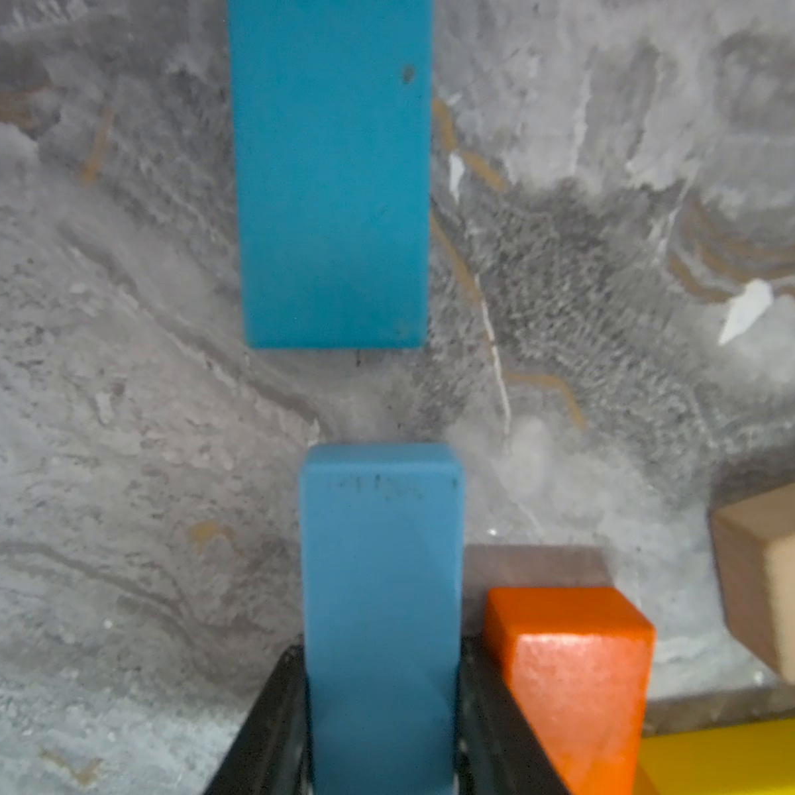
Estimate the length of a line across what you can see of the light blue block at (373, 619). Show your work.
Actual size ~ 2.7 cm
Opposite edges: (305, 619), (460, 619)
Apparent size = 460 - 305 = 155 px
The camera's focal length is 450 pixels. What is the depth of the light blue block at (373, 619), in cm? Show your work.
Distance = focal length * actual size / apparent size = 450 * 2.7 / 155 = 7.8 cm
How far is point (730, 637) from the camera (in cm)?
9.9
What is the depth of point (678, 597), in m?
0.10
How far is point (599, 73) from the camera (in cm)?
7.6
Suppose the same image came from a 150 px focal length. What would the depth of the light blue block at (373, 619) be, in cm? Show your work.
Distance = focal length * actual size / apparent size = 150 * 2.7 / 155 = 2.6 cm
